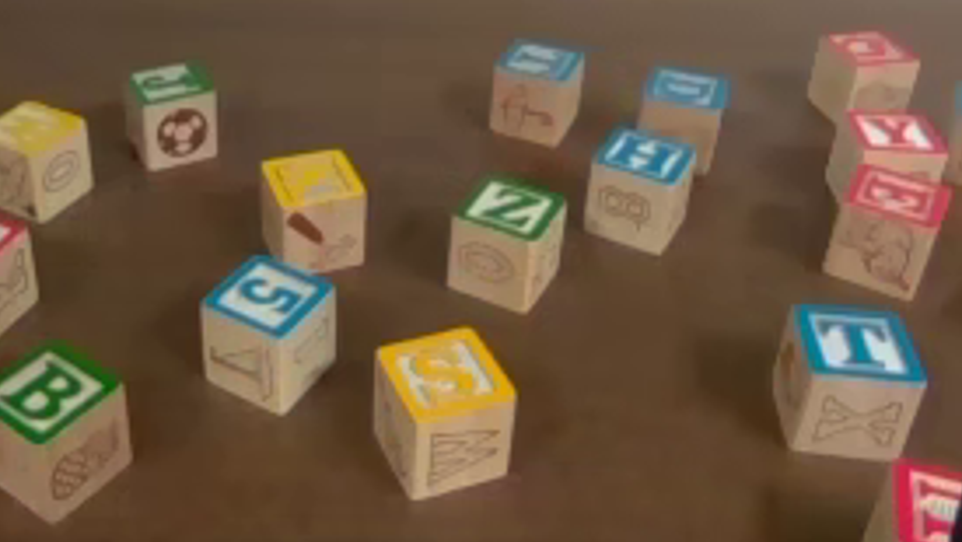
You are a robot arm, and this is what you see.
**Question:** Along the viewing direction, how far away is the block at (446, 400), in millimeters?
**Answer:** 302 mm

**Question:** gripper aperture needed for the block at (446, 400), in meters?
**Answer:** 0.042 m

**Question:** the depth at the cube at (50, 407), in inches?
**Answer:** 11.8 in

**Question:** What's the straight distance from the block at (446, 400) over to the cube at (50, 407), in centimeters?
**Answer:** 10.5 cm

